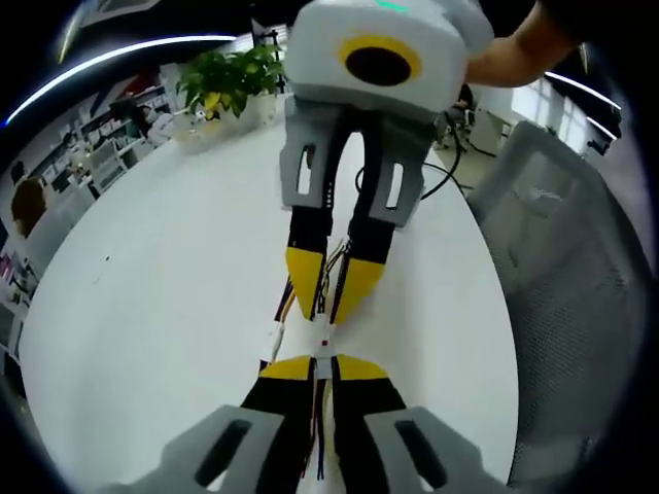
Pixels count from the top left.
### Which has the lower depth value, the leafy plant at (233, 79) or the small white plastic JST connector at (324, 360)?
small white plastic JST connector

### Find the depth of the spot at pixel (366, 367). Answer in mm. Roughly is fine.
87

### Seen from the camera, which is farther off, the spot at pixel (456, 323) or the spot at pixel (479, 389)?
spot at pixel (456, 323)

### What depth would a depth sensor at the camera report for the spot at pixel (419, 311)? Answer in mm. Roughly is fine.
175

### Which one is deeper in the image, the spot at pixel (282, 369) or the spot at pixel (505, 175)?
spot at pixel (505, 175)

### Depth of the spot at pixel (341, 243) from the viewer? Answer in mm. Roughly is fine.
229

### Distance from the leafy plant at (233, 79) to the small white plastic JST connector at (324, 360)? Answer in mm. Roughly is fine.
703

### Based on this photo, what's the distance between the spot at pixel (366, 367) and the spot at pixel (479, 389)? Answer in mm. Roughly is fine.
127

